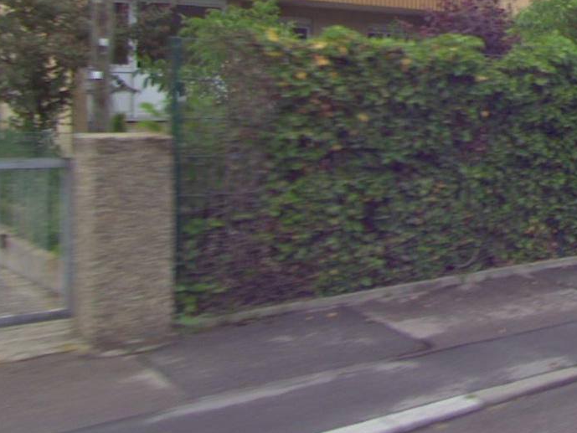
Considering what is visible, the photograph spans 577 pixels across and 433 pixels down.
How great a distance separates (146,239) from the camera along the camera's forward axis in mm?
5539

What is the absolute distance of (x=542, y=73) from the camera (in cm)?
691

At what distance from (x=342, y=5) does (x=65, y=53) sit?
8.75 metres

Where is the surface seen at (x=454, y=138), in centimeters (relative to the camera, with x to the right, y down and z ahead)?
(135, -60, 674)

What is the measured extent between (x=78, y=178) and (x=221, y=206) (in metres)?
0.93

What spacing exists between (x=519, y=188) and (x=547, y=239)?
616 mm

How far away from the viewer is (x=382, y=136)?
6.36 meters

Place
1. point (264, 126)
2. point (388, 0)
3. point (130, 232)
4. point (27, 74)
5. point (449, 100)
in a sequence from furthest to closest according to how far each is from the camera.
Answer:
1. point (388, 0)
2. point (27, 74)
3. point (449, 100)
4. point (264, 126)
5. point (130, 232)

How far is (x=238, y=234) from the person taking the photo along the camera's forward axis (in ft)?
19.7

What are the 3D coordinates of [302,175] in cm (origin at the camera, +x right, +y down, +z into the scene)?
(11, -28, 604)

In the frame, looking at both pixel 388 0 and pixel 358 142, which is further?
pixel 388 0

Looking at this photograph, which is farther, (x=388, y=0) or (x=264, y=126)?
(x=388, y=0)

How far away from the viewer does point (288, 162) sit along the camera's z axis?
19.8ft

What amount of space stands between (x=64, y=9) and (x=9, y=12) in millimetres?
965

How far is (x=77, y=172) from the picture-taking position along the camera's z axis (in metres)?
5.71

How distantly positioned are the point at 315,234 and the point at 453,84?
5.28 ft

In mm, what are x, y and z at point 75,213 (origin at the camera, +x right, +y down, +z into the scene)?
(-1324, -32, 5792)

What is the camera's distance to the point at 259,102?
5921mm

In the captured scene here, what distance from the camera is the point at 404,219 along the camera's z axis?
6.48 m

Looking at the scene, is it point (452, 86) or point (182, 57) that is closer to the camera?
point (182, 57)

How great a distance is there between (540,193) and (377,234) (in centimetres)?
167

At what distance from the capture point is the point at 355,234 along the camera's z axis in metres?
6.37

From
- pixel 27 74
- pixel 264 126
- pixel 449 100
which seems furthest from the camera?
pixel 27 74
